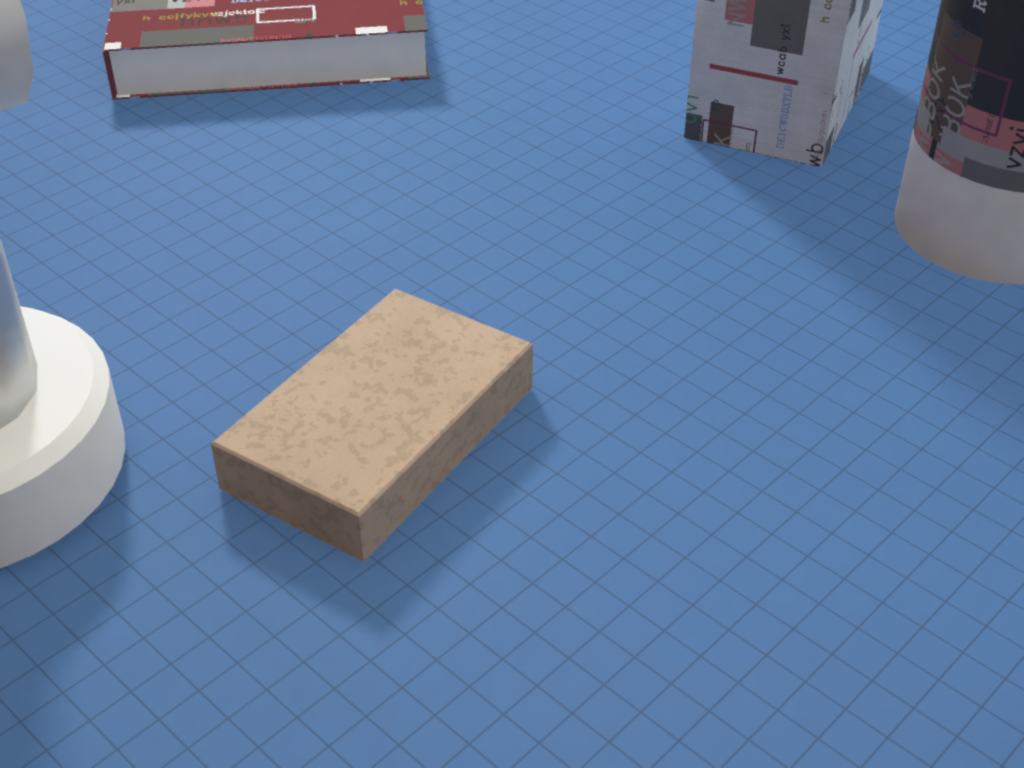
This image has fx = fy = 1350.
distance from camera to pixel [478, 441] in centimetres?
Answer:
44.2 cm
Please identify which of pixel [280, 15] and the box at pixel [374, 422] is nearest the camera.
Answer:
The box at pixel [374, 422]
Give an estimate of the distance between pixel [810, 96] and the box at pixel [374, 422]. Measure in centimetres.
Answer:
25.1 cm
Q: distance between pixel [478, 441] and pixel [993, 153] in centimetres?
Answer:
21.3 cm
Can you tell how far pixel [678, 13] is from the camera in centimetres?
Answer:
68.9 cm
In this picture, how far from the camera is pixel [42, 12] in centimetres?
Answer:
68.9 cm
How much distance separates the camera from pixel [993, 153] in centimetres?
Answer:
48.2 cm
